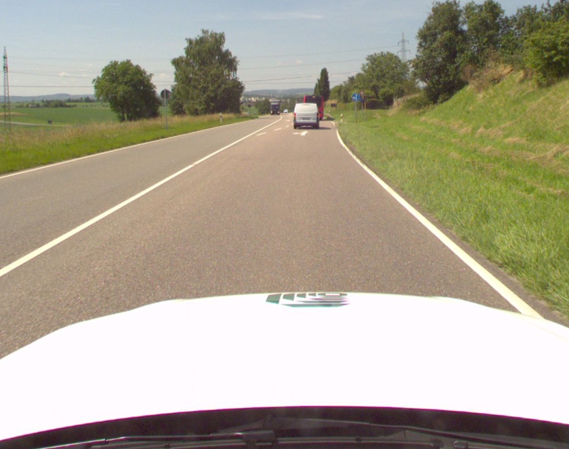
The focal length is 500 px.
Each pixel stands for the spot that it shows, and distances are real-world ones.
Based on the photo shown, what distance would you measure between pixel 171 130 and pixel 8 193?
20.7 m

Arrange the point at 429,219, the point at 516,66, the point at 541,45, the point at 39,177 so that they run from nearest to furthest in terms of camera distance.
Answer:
the point at 429,219
the point at 39,177
the point at 541,45
the point at 516,66

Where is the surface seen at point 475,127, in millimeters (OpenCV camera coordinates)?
(7152, -3534, 18151)

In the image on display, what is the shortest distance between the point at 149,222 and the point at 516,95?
17.2m

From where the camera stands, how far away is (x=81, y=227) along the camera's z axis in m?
6.77

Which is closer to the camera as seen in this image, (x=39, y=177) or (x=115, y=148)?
(x=39, y=177)

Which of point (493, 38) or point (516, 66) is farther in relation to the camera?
point (493, 38)

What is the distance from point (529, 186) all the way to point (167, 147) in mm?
13874

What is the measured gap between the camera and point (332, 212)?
729cm

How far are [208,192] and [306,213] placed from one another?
2.64 metres

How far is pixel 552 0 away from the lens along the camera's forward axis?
44.0m

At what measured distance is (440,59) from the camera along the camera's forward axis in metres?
47.9

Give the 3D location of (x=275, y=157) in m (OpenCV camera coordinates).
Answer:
(-0.28, -2.08, 15.49)

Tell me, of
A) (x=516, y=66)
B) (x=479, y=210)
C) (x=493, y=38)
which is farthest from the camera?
(x=493, y=38)

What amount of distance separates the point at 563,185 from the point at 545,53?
9.66 metres

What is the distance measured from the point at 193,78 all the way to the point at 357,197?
73.6 m

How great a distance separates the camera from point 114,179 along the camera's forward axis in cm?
1113

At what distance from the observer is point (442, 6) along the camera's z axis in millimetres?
47110

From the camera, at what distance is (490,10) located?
145 feet

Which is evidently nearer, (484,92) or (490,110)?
(490,110)

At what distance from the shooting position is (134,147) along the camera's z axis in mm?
19672

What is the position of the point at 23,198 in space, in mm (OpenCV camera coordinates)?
(-4513, -485, 8910)

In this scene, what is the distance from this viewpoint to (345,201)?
810 centimetres
